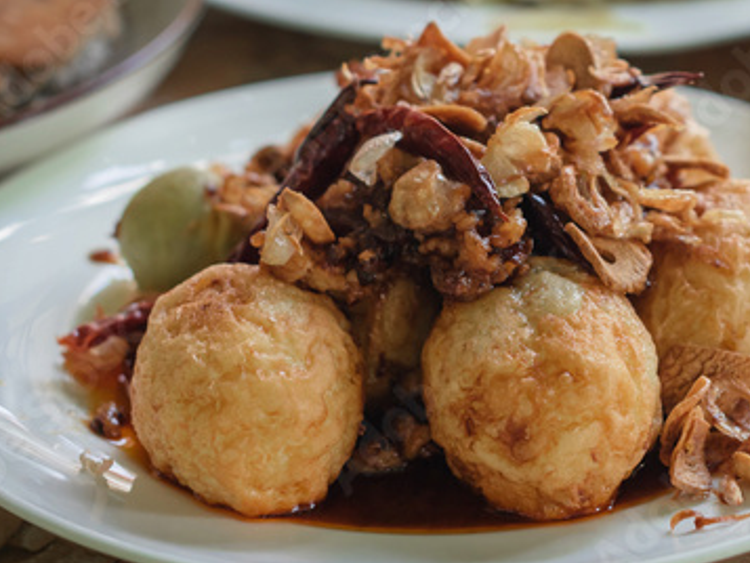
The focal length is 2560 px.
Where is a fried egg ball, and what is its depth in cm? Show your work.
Position in the image: (543, 391)
Opposite edges: (519, 276), (568, 517)
Span in the image = sqrt((568 - 519)^2 + (517 - 276)^2) = 246 px
Physical span ≈ 4.7 cm
Depth = focal length * physical span / span in the image = 2560 * 4.7 / 246 = 48.9 cm
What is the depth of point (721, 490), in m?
0.48
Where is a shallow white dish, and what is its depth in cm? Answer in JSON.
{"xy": [40, 410], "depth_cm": 51.3}
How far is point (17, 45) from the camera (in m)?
0.61
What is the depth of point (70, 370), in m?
0.53
